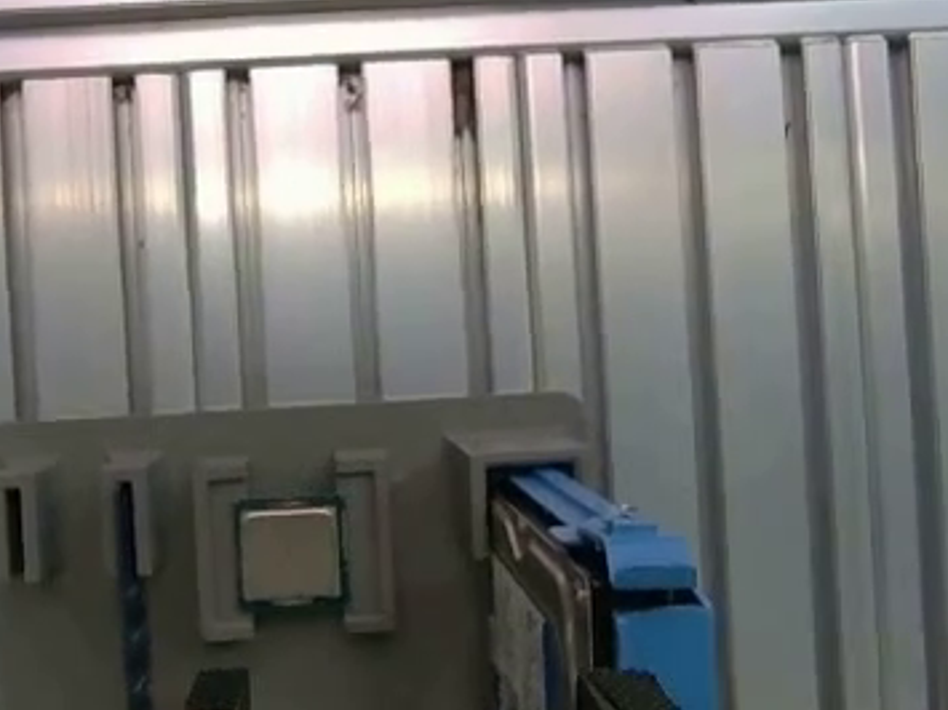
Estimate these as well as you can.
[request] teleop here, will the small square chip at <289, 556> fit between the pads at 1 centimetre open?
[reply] No.
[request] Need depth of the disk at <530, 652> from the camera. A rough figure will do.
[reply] Roughly 28 centimetres.
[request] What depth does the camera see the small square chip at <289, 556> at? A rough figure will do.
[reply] Roughly 35 centimetres.
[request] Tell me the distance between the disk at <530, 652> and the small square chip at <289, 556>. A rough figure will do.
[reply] Roughly 10 centimetres.
